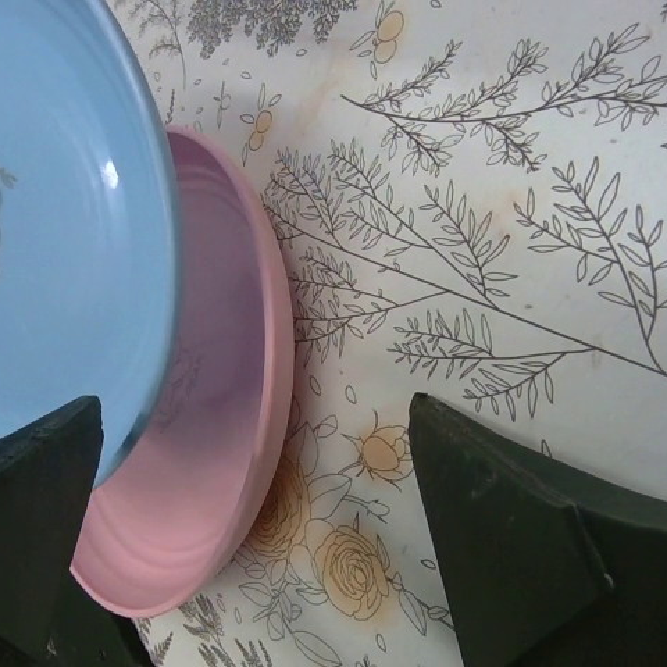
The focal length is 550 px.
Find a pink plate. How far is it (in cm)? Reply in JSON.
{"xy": [168, 520], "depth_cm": 23.9}
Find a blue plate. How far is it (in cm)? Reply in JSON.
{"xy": [17, 295], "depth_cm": 18.5}
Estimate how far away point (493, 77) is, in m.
0.145
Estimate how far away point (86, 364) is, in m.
0.173
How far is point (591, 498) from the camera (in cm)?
8.0
